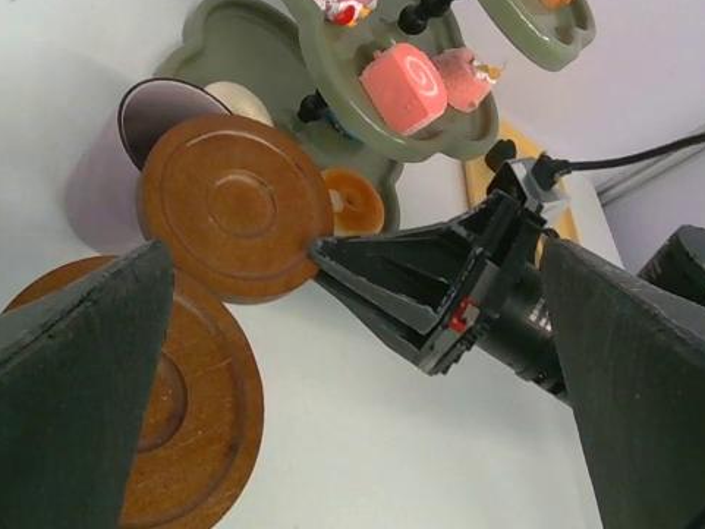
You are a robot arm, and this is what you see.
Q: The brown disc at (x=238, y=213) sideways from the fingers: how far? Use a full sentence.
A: I need to move sideways to line up with the brown disc at (x=238, y=213), and the move is 6.5 cm to the left.
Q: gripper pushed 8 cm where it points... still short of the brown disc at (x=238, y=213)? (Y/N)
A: Y
